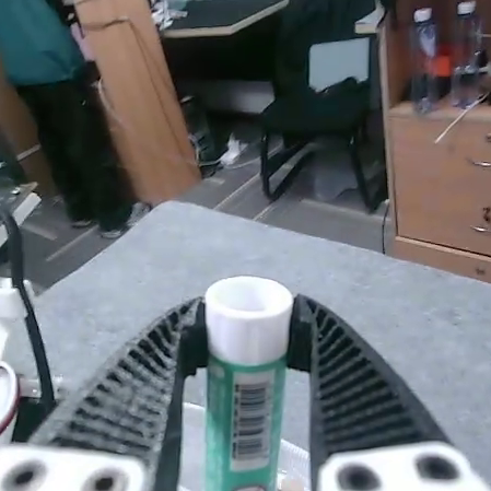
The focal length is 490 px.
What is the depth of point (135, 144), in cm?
210.2
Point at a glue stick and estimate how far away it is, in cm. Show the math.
Pixel: (245, 428)
Endpoints: (207, 386), (283, 386)
Span in the image = 283 − 207 = 76 px
Real span ≈ 1.9 cm
Depth = focal length × real span ÷ span in the image = 490 × 1.9 ÷ 76 = 12.2 cm
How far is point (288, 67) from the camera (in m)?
2.003
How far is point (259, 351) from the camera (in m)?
0.118
